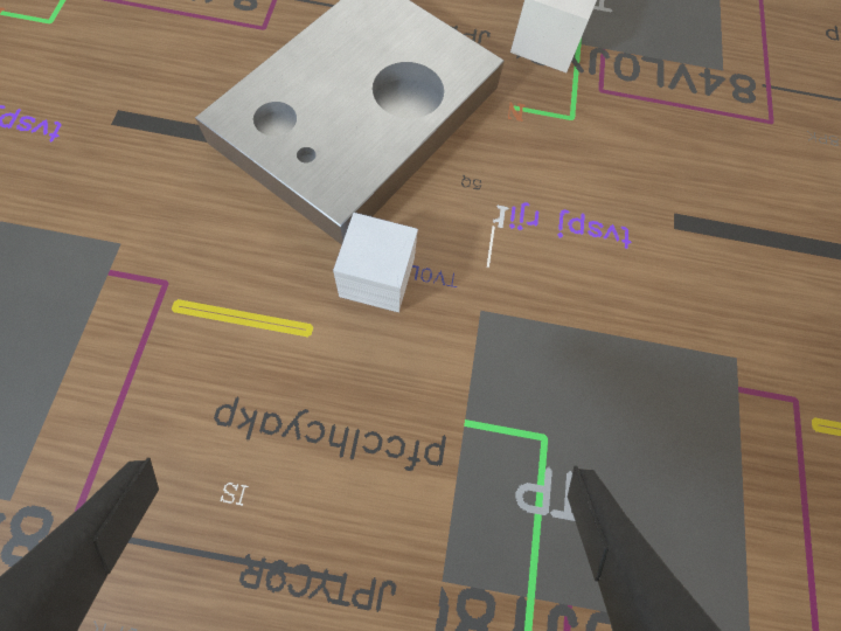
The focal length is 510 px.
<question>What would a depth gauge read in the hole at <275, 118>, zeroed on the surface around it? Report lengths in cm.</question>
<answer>0.7</answer>
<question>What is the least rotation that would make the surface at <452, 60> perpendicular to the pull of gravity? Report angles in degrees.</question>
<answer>0</answer>
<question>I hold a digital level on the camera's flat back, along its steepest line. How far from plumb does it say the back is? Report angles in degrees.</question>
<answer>70</answer>
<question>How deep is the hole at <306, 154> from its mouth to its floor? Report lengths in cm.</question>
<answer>0.6</answer>
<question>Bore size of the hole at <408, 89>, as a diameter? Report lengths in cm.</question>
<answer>3.8</answer>
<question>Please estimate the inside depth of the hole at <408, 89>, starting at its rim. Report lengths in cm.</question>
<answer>1.2</answer>
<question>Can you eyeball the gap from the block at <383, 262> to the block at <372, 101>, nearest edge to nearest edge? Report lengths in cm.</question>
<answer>0.4</answer>
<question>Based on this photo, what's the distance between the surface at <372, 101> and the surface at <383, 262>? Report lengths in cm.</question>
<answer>9.9</answer>
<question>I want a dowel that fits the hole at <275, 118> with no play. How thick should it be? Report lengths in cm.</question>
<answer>2.2</answer>
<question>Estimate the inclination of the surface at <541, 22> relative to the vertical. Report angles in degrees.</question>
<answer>0</answer>
